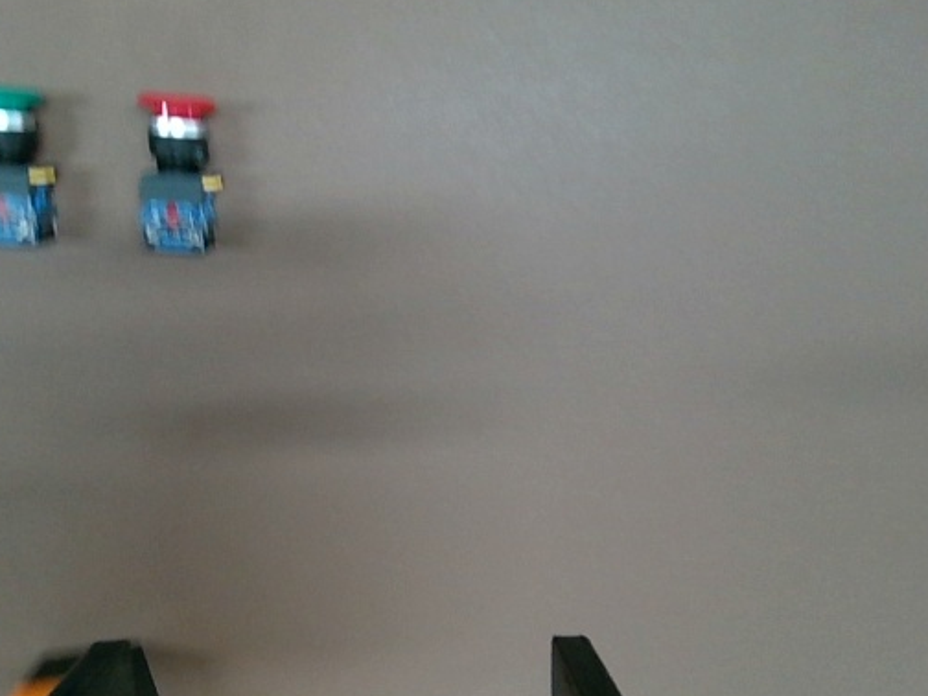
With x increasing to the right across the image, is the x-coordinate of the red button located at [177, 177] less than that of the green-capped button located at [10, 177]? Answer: no
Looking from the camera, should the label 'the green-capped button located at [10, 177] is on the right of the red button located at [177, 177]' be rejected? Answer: yes
